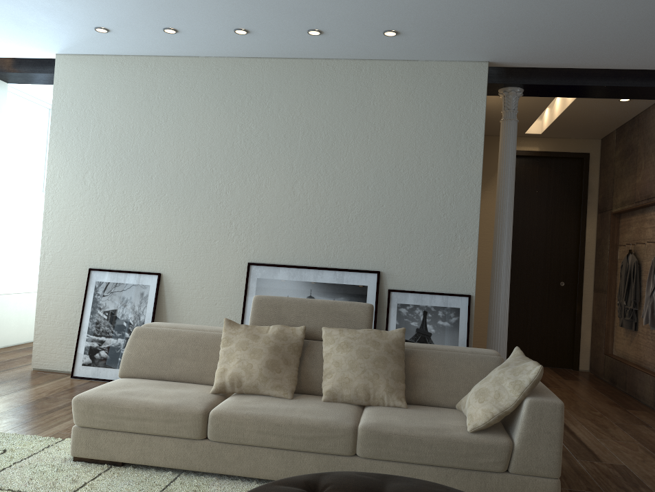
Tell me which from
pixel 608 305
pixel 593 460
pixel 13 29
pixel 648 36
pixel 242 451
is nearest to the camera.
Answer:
pixel 242 451

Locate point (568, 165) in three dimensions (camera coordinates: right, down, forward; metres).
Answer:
(3.16, -1.06, 8.02)

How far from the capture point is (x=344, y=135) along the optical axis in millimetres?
5391

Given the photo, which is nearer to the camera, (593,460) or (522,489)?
(522,489)

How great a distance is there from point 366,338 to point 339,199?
78.6 inches

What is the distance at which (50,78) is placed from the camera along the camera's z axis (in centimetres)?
627

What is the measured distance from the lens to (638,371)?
20.3ft

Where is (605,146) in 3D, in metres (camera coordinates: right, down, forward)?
(3.51, -1.25, 7.71)

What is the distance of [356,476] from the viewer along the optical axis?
2.37m

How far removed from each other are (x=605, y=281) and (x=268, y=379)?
5354 mm

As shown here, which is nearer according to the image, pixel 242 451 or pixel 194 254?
pixel 242 451

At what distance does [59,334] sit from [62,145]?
5.82 feet

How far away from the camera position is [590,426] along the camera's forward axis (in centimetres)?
494

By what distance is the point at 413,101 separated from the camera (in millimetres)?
5317

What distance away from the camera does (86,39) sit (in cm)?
533

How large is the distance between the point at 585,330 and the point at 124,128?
6.04m

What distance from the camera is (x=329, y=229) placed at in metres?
5.38

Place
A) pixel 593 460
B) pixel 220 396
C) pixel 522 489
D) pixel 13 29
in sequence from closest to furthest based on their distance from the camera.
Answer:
pixel 522 489
pixel 220 396
pixel 593 460
pixel 13 29

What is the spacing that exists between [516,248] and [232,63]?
4.53 metres

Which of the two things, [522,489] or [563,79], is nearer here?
[522,489]

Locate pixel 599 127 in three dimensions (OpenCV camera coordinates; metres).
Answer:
(3.25, -1.41, 7.29)

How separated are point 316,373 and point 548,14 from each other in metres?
2.92

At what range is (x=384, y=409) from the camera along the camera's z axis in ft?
11.1
